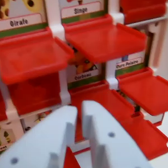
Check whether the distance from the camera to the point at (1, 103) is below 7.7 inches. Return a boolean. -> True
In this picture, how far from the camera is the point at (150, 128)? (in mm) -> 144
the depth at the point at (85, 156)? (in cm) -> 15.6
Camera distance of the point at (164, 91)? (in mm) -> 114
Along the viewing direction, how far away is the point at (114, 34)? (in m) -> 0.086
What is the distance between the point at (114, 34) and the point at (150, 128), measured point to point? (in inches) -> 3.4
